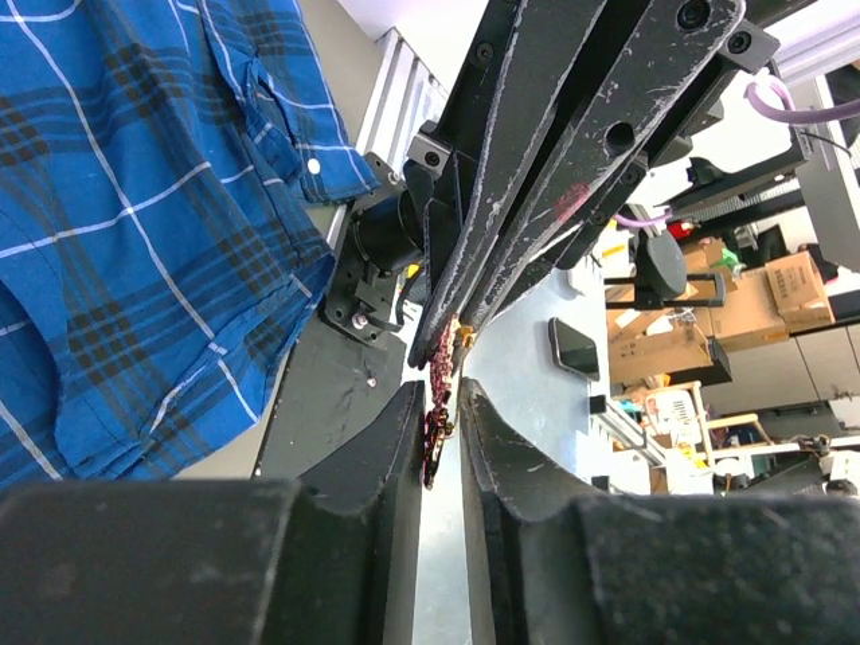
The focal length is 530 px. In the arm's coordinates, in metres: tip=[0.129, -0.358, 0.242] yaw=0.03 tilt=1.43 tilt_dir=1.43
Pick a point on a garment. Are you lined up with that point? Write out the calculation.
Garment: at (171, 128)
Going straight down, the gripper lands at: (121, 485)
Offset right in the picture ≈ -0.042 m, ignoring height (the point only appears right of the landing spot because of the viewpoint)
Offset up in the picture ≈ 0.202 m
Picture right, in the arm's axes = (cos(yaw), sin(yaw)) = (cos(0.03), sin(0.03)) = (1.000, 0.030)
Picture up, in the arm's axes = (-sin(yaw), cos(yaw)) = (-0.030, 1.000)
Move = offset right · picture right + offset up · picture up = -0.042 · (1.000, 0.030) + 0.202 · (-0.030, 1.000) = (-0.048, 0.201) m
New position = tip + move = (0.129, -0.358) + (-0.048, 0.201) = (0.081, -0.157) m
Distance to move = √((-0.048)² + 0.201²) = 0.207 m
Lined up (within 0.02 m)? 0.207 ≥ 0.02, so no
